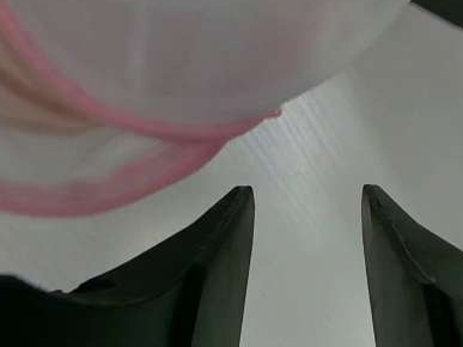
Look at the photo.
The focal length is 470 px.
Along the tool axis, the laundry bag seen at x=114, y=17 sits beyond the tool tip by 2.5 centimeters.
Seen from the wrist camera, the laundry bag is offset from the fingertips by 5.3 centimeters to the left.
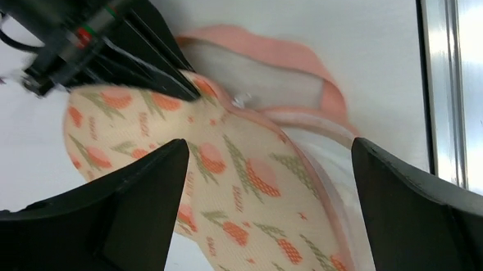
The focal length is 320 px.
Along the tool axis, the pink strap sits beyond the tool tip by 11.7 centimeters.
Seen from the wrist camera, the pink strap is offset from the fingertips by 1.3 centimeters to the right.
